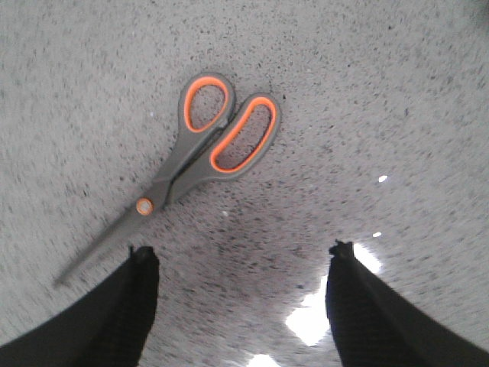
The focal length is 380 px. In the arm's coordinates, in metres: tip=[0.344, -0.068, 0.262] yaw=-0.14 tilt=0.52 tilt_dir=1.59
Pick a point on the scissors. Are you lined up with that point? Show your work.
Scissors: pixel (192, 164)
Going straight down, the gripper lands at: (256, 248)
Offset right in the image ≈ -0.045 m
Offset up in the image ≈ 0.057 m
Image right, in the arm's axes = (cos(yaw), sin(yaw)) = (cos(-0.14), sin(-0.14)) = (0.990, -0.140)
Image up, in the arm's axes = (-sin(yaw), cos(yaw)) = (0.140, 0.990)
Move = offset right * image right + offset up * image up = -0.045 * (0.990, -0.140) + 0.057 * (0.140, 0.990) = (-0.037, 0.063) m
New position = tip + move = (0.344, -0.068) + (-0.037, 0.063) = (0.307, -0.005) m
Distance to move = sqrt((-0.037)^2 + 0.063^2) = 0.073 m
Lined up (within 0.02 m)? 0.073 >= 0.02, so no
